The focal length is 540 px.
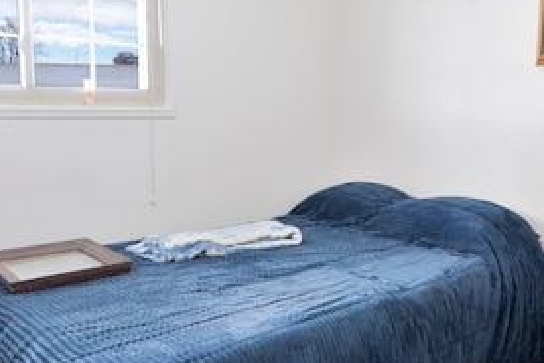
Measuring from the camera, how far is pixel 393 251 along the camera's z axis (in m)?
2.54

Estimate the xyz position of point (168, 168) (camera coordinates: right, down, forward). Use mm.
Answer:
(-521, -79, 3206)

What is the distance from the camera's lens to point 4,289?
227 centimetres

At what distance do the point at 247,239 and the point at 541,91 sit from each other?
1.62m

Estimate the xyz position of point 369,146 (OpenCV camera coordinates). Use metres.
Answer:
(0.66, -0.23, 3.58)

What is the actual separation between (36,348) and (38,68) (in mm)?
1586

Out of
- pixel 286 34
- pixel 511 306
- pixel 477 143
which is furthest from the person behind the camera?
pixel 286 34

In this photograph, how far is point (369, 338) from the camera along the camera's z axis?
6.02 ft

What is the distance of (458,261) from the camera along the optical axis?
231cm

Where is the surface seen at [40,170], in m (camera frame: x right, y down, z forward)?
(-1.02, -0.06, 2.88)

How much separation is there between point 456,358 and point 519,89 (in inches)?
54.4

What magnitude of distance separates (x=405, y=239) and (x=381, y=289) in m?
0.74

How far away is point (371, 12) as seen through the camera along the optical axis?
3.46 m

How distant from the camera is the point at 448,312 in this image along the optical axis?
2.05 m

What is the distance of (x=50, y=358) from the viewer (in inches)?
66.6

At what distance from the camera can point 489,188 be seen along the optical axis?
9.12 ft

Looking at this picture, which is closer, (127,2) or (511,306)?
(511,306)

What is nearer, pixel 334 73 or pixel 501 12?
pixel 501 12

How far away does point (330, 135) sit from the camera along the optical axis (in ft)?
12.5

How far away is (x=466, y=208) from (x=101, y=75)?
6.49 ft

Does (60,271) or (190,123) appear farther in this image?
(190,123)

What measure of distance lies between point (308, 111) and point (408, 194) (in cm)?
90

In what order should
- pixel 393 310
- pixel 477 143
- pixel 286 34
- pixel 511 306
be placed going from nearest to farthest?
pixel 393 310 < pixel 511 306 < pixel 477 143 < pixel 286 34
